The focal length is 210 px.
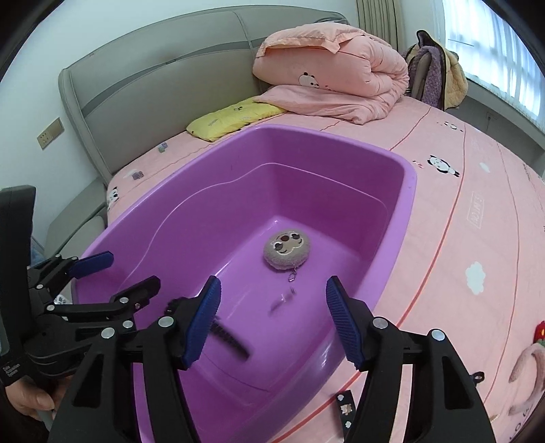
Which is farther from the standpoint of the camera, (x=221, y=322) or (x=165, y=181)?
(x=221, y=322)

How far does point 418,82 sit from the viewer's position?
89.8 centimetres

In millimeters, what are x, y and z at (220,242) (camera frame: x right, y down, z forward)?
(-90, 17, 342)

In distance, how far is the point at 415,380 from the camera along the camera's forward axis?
0.059 metres

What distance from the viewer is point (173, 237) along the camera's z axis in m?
0.266

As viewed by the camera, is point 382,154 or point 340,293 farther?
point 382,154

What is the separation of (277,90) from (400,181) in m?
0.869

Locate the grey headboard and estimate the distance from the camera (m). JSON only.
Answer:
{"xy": [153, 78], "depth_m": 0.605}

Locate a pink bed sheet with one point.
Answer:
[460, 239]

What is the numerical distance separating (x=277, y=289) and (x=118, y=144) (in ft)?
3.017

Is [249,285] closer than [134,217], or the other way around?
[134,217]

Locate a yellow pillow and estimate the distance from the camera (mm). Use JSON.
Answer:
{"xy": [232, 118], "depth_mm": 779}

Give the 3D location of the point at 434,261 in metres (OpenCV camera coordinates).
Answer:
(0.299, 0.054, 0.305)

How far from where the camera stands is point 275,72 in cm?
76.6

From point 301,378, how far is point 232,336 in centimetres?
22.1

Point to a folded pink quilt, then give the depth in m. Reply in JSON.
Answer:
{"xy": [326, 68], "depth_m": 0.615}

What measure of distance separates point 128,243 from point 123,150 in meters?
0.807

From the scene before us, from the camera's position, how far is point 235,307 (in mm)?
311

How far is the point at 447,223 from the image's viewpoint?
0.351 m

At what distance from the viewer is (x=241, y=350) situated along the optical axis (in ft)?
0.870

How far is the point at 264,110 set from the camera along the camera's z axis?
2.684ft
